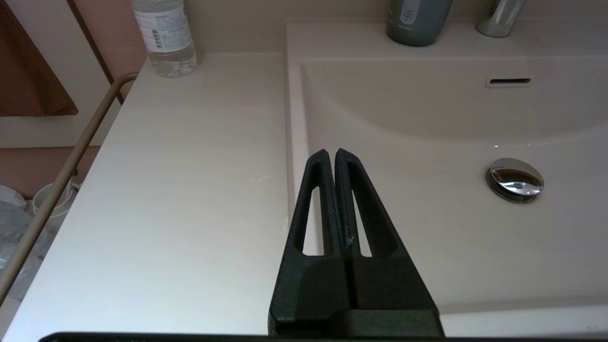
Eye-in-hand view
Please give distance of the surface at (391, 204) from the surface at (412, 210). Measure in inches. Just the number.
1.1
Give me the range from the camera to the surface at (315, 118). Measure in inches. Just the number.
16.1
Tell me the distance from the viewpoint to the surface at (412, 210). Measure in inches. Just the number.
15.4
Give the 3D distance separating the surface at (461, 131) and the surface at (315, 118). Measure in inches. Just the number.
8.9
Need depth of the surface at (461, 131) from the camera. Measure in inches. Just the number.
18.4
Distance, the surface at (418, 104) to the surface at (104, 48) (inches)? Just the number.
19.8
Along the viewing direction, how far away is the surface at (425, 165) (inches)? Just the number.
17.5
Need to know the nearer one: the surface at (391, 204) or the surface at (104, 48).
surface at (391, 204)
